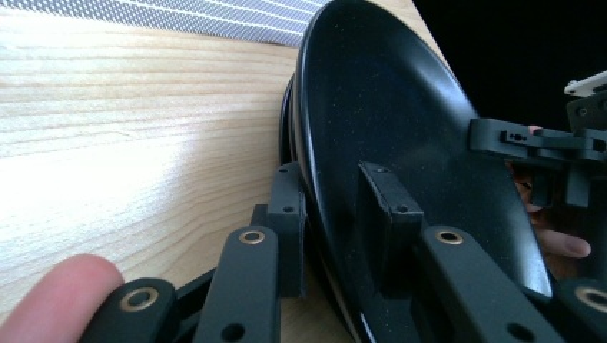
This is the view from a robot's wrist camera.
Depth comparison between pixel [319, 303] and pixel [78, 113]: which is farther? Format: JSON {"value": "pixel [319, 303]"}
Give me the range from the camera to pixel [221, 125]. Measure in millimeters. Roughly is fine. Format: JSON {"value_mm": 153}
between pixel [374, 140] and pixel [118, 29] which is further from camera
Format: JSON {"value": "pixel [374, 140]"}
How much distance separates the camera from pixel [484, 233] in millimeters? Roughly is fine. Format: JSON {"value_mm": 202}
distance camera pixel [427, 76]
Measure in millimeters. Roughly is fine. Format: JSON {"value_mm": 212}
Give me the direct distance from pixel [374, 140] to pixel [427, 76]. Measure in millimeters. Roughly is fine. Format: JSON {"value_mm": 79}
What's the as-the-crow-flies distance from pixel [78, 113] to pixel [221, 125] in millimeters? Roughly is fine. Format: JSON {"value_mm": 58}
